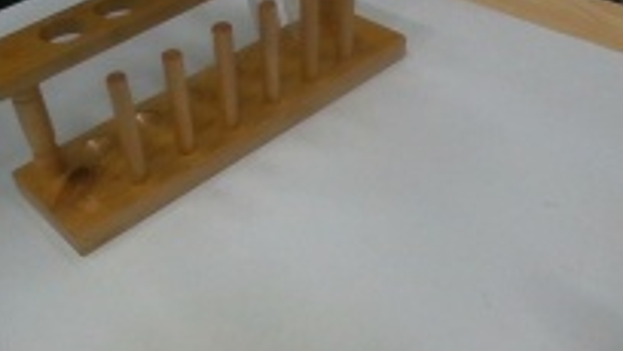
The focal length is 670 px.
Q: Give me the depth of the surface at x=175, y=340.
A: 0.272 metres
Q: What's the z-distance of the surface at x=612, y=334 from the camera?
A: 0.274 metres
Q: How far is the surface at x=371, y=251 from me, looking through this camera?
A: 0.310 metres
